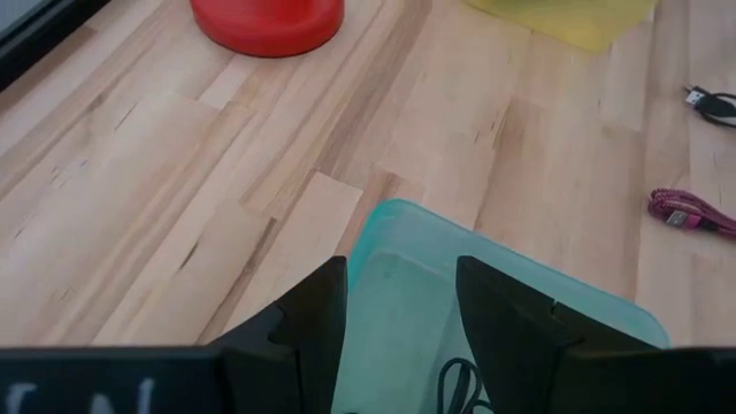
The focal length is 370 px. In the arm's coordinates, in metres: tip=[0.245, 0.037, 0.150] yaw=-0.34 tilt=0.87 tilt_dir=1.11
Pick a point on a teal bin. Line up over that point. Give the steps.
Teal bin: at (405, 335)
Going straight down, the gripper lands at: (354, 355)
Gap right in the image ≈ 0.035 m
Gap up in the image ≈ 0.013 m
Image right, in the arm's axes = (cos(yaw), sin(yaw)) = (cos(-0.34), sin(-0.34)) = (0.943, -0.333)
Image up, in the arm's axes = (-sin(yaw), cos(yaw)) = (0.333, 0.943)
Move = gap right · image right + gap up · image up = 0.035 · (0.943, -0.333) + 0.013 · (0.333, 0.943) = (0.037, 0.001) m
Goal = tip + move = (0.245, 0.037) + (0.037, 0.001) = (0.282, 0.038) m
Distance to move = √(0.037² + 0.001²) = 0.037 m
Already lined up (within 0.02 m)? 0.037 ≥ 0.02, so no
